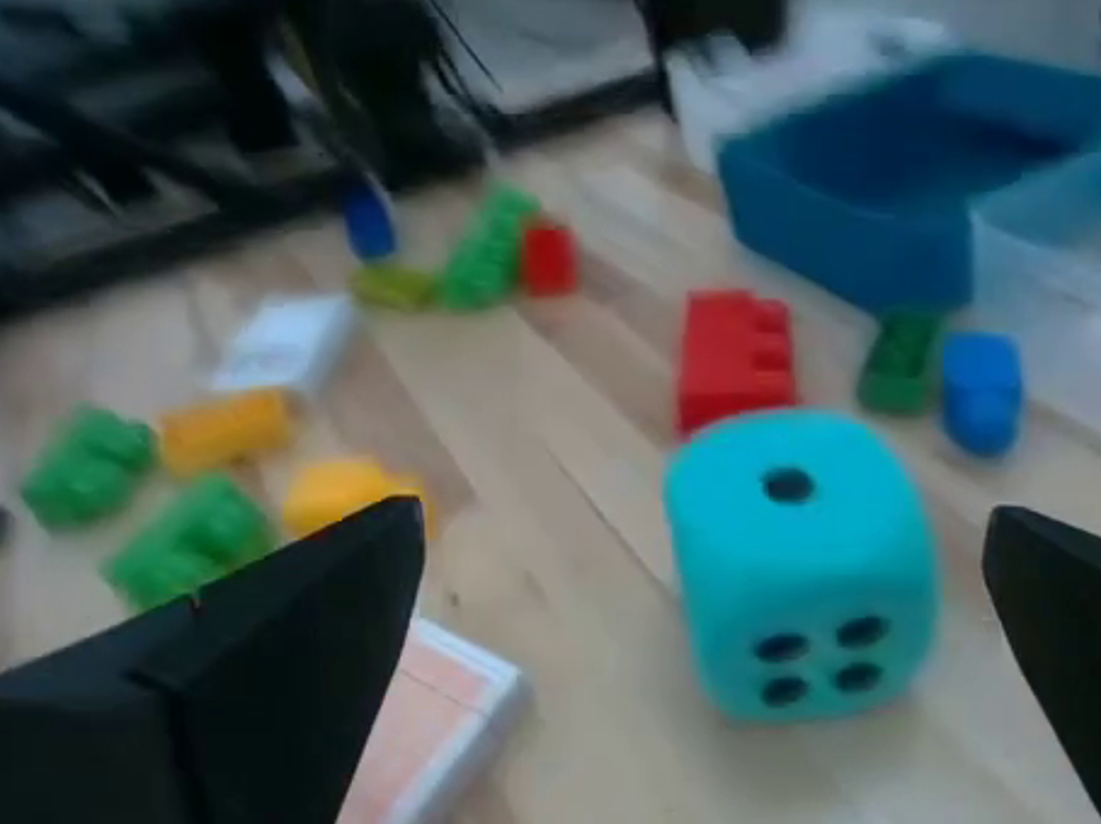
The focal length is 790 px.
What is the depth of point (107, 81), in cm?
88.5
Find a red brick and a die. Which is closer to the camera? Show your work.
Red brick: at (731, 359), depth ≈ 39.9 cm
Die: at (801, 556), depth ≈ 23.6 cm
Compare the depths: 23.6 < 39.9
Closer: die
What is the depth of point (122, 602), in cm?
36.5
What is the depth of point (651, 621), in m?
0.321
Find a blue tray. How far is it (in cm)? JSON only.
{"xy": [949, 163], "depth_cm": 62.0}
